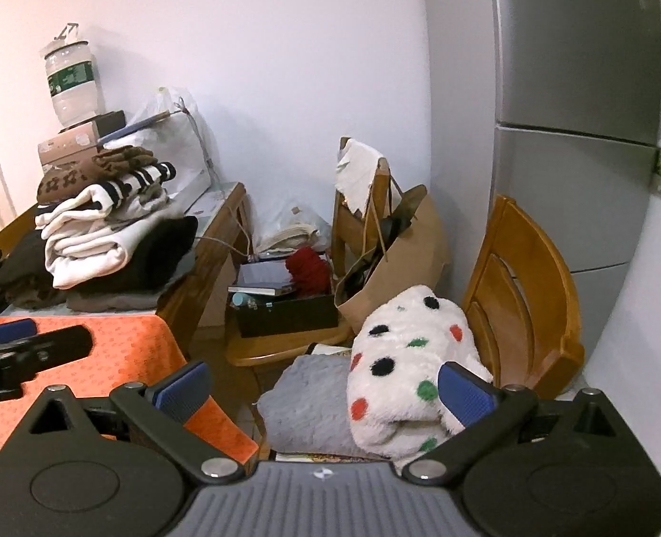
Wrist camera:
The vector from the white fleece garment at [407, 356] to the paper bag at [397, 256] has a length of 12 inches.
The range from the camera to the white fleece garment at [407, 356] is 23 inches.
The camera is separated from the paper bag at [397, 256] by 32 inches.
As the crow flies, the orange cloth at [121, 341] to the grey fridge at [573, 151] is 40 inches.
